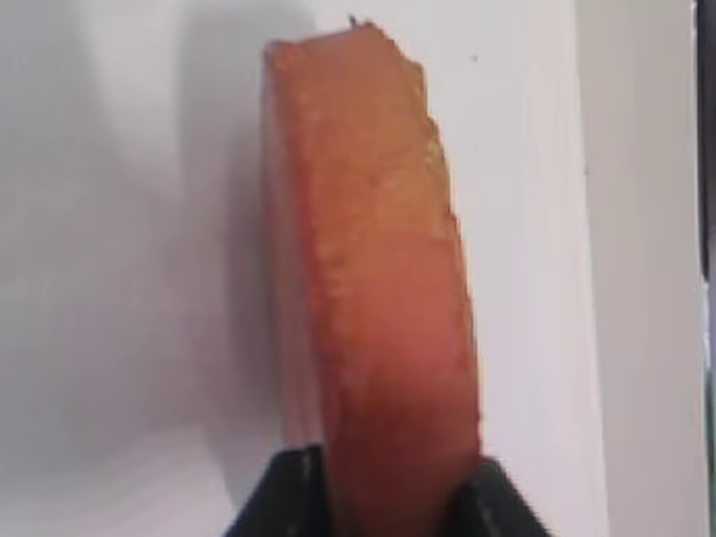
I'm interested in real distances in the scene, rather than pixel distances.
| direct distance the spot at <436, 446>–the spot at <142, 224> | 8.2 centimetres |
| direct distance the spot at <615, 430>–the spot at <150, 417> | 11.3 centimetres |
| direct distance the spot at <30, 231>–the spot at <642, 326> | 13.0 centimetres |
